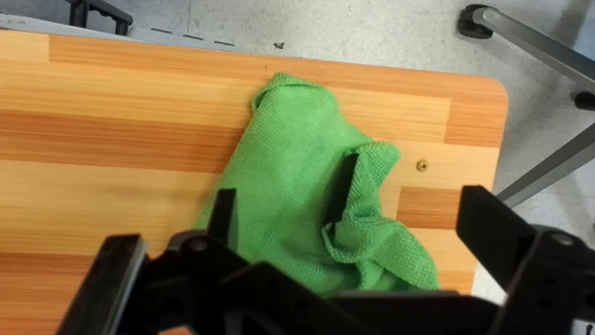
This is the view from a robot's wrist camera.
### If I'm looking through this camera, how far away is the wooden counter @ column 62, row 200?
26.0 cm

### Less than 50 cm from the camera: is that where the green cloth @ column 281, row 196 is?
yes

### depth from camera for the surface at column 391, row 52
85.0 cm

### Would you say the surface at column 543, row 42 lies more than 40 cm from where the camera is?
yes

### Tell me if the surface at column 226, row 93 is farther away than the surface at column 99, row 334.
yes

